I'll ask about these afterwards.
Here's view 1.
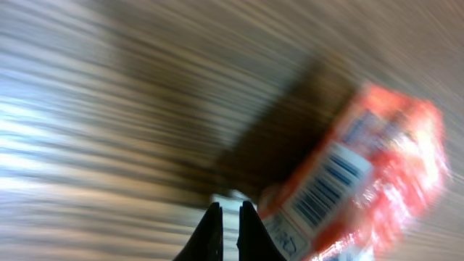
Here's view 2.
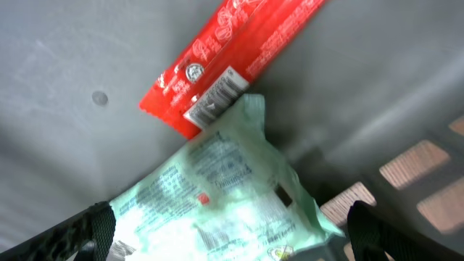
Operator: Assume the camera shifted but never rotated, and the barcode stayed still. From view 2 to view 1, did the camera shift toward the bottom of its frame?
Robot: No
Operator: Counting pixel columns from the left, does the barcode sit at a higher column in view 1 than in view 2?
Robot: Yes
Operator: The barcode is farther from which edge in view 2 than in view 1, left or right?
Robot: Right
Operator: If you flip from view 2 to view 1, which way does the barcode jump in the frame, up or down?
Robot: Down
